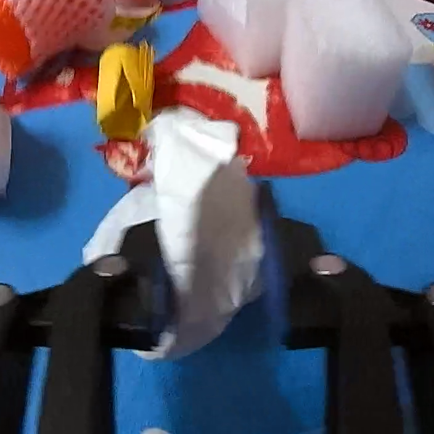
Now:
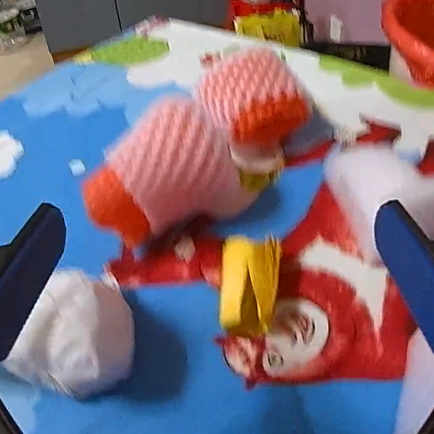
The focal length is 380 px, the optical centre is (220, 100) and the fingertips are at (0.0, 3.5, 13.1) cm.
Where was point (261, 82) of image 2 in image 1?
out of view
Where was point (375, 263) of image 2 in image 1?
[253, 77]
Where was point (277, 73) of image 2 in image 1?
out of view
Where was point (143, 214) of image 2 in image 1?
[24, 32]
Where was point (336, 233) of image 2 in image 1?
[212, 56]
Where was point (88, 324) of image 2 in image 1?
out of view
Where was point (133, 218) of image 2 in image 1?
[15, 38]
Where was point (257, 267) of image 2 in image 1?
[131, 64]
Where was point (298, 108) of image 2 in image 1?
out of view
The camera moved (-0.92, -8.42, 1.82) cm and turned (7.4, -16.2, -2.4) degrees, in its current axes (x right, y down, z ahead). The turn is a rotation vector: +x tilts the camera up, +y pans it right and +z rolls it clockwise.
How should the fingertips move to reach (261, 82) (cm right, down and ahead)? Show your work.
Same point in image 1: out of view, so can't triangulate
Depth by eye ≈ 28.3 cm
Right of the camera = (x − centre x) × depth ÷ focal length = (261 − 220) × 28.3 ÷ 380 = 3.1 cm
Down from the camera = (y − centre y) × depth ÷ focal length = (82 − 100) × 28.3 ÷ 380 = -1.3 cm
Offset = (right, down, depth) − fingertips = (3.1, -1.3, 28.3) − (0.0, 3.5, 13.1) = (3.1, -4.8, 15.2) cm
Would the fingertips close on that exact spot? no
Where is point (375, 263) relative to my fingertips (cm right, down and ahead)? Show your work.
Same point in image 1: (253, 77)
Lens distortion: too large to triangulate
Depth by eye ≈ 20.6 cm
Right of the camera ≈ 9.6 cm
Down from the camera ≈ 10.1 cm
Offset = (right, down, depth) − fingertips = (9.6, 10.1, 20.6) − (0.0, 3.5, 13.1) = (9.6, 6.6, 7.5) cm
Would the fingertips close on that exact spot? no
